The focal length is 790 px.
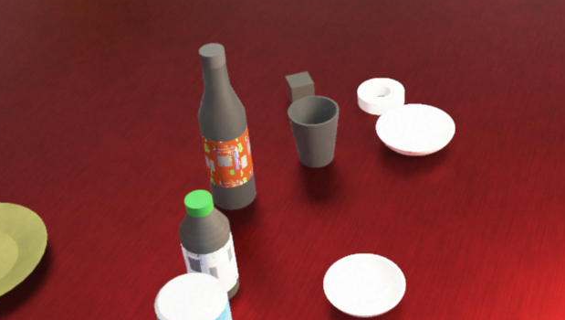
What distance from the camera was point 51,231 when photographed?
41.59 inches

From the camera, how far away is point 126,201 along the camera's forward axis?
1.092 m

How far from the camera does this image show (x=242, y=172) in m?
1.029

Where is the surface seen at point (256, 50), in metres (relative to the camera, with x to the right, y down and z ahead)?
(-0.046, -0.190, 1.373)

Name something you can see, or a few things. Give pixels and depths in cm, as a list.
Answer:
- bowl (415,129): 116.0 cm
- cube (299,86): 121.3 cm

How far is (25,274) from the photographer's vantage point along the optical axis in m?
0.972

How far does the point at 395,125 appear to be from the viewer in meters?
1.162

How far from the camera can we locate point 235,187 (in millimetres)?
1039

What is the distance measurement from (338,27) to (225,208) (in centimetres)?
49.3

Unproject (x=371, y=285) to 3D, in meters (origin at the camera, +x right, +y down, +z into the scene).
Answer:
(0.105, 0.149, 0.934)

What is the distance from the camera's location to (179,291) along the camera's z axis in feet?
2.656

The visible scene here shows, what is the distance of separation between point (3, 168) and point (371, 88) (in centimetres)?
56.9

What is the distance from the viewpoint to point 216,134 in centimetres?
98.3
